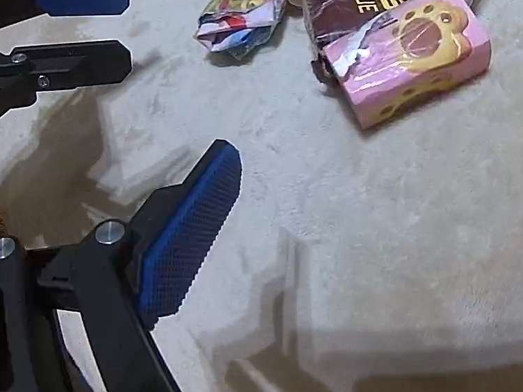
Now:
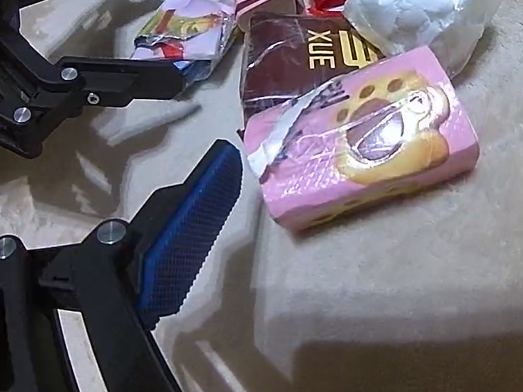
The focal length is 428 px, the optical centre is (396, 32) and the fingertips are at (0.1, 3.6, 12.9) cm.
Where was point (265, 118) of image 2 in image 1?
[338, 42]
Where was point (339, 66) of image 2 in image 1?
[381, 9]
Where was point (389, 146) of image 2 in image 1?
[431, 45]
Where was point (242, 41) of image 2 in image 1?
[294, 9]
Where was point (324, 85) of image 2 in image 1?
[376, 17]
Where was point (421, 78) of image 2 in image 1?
[446, 3]
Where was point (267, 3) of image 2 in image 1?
out of view
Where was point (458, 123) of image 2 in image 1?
[475, 27]
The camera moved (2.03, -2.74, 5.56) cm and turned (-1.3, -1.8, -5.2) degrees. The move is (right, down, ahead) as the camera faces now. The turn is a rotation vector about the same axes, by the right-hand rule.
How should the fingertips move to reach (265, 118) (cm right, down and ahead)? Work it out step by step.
Match in image 1: (338, 42)
Lens distortion: small
Without the rotation = (338, 42) rotated by (1.3, 1.8, 5.2) degrees = (351, 28)
Shift in y = 28 − 118 = -90 px
Pixels from centre = 28 − 32 = -4 px
Depth = (focal length × move down − pixels from centre × move ahead) / shift = (428 × (-2.74) − (-4) × 5.56) / (-90) = (-1172.72 − (-22.24)) / (-90) = -1150.48 / (-90) = 12.8 cm
Right of the camera ≈ -4.1 cm
Down from the camera ≈ 2.7 cm
From the fingertips = (right, down, depth) − fingertips = (-4.1, 2.7, 12.8) − (0.1, 3.6, 12.9) = (-4.2, -0.9, -0.1) cm
If I closed now, would that point be between the fingertips? maybe
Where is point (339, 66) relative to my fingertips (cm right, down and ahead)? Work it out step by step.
Match in image 1: (381, 9)
Lens distortion: small
Without the rotation = (381, 9) rotated by (1.3, 1.8, 5.2) degrees = (397, -1)
Shift in y = -1 − 66 = -67 px
Pixels from centre = -1 − 32 = -33 px
Depth = (focal length × move down − pixels from centre × move ahead) / shift = (428 × (-2.74) − (-33) × 5.56) / (-67) = (-1172.72 − (-183.48)) / (-67) = -989.24 / (-67) = 14.8 cm
Right of the camera = (x − centre x) × depth / focal length = (339 − 396) × 14.8 / 428 = -2.0 cm
Down from the camera = (y − centre y) × depth / focal length = (66 − 32) × 14.8 / 428 = 1.2 cm
From the fingertips = (right, down, depth) − fingertips = (-2.0, 1.2, 14.8) − (0.1, 3.6, 12.9) = (-2.1, -2.4, 1.9) cm
If I closed now, would that point be between the fingertips? no
